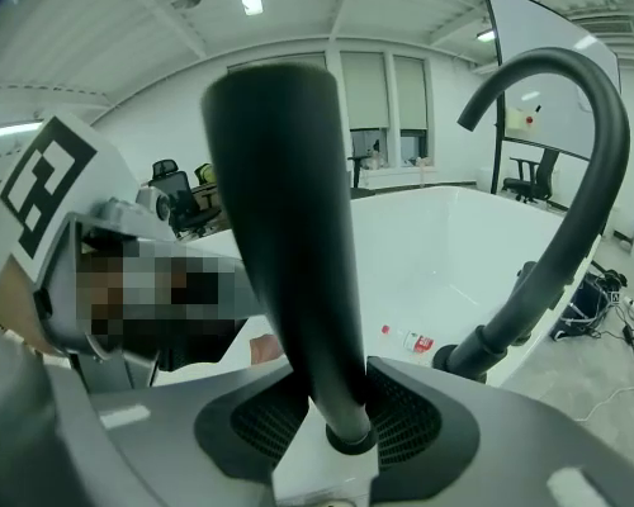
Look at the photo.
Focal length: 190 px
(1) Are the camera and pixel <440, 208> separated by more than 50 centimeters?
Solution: Yes
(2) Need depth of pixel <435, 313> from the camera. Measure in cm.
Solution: Depth: 68.7 centimeters.
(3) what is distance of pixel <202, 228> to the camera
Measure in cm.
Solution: About 226.3 centimeters.
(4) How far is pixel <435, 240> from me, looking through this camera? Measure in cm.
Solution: About 85.3 centimeters.
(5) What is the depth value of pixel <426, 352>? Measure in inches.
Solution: I'd estimate 21.3 inches.
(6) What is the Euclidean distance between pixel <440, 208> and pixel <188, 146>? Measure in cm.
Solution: Estimated: 384.4 centimeters.
